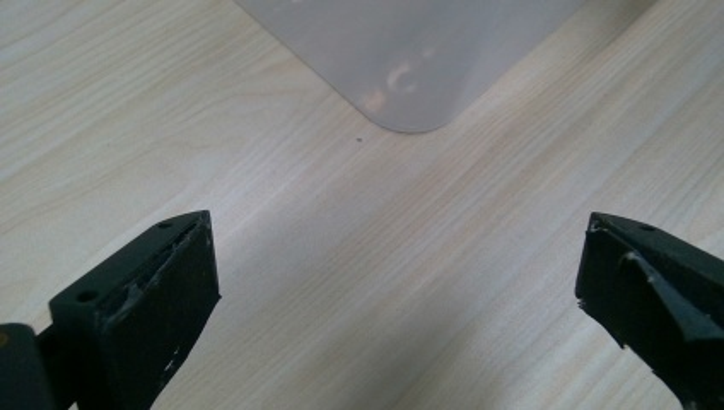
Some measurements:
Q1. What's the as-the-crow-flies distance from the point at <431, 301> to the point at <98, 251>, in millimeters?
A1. 143 mm

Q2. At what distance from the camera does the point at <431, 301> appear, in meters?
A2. 0.150 m

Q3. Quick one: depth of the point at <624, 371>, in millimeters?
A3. 139 mm

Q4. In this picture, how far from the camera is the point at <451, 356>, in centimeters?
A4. 14.3 cm

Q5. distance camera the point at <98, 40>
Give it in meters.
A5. 0.198 m

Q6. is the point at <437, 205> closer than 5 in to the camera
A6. no

